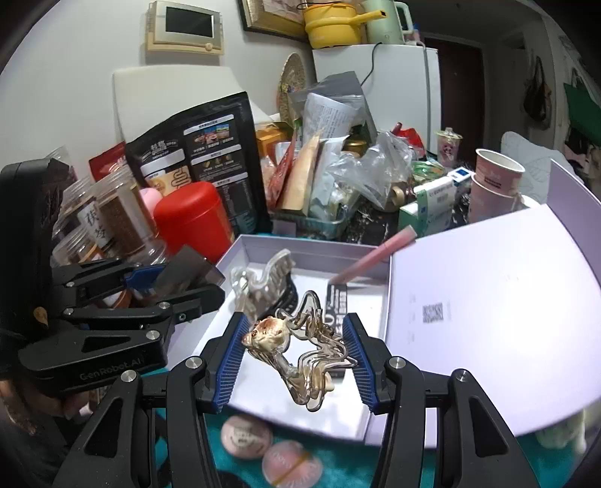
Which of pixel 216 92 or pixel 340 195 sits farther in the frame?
pixel 216 92

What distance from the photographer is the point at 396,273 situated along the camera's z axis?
23.2 cm

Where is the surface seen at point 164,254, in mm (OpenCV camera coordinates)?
(-166, -2, 259)

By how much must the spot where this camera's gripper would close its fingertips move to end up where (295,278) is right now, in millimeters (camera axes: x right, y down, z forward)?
(-2, -4, 204)

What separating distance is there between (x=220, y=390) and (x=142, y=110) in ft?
1.605

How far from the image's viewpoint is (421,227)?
32.5 centimetres

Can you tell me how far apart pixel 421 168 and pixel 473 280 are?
34.1cm

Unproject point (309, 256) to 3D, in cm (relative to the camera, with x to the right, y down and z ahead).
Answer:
(1.9, 0.0, 32.5)

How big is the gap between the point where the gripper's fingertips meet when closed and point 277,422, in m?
0.100

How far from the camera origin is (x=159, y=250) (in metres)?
0.259

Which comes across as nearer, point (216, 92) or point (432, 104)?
point (216, 92)

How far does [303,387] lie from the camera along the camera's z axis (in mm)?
92

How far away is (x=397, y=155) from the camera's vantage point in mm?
361

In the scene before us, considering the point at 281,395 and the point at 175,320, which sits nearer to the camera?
the point at 175,320

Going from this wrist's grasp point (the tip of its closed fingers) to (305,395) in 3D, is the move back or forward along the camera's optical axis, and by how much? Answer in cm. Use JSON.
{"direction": "back", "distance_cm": 3.8}

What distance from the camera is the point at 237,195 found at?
36.9 centimetres

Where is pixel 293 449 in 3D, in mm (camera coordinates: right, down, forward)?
(-2, 175, 155)

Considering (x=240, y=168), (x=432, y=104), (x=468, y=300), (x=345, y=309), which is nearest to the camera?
(x=468, y=300)

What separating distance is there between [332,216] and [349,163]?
0.305 feet

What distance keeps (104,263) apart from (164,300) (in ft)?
0.278

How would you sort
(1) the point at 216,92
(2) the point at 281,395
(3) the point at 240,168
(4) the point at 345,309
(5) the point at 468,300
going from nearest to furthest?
(5) the point at 468,300 < (2) the point at 281,395 < (4) the point at 345,309 < (3) the point at 240,168 < (1) the point at 216,92

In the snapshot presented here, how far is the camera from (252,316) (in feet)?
0.866

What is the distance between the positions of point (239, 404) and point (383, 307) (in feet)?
0.678

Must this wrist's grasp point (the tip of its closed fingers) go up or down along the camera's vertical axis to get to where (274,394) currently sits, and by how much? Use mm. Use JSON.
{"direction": "down", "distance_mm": 109}

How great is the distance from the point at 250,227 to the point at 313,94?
13.92 inches

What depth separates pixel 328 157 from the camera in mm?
366

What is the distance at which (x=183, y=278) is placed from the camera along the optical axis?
143 mm
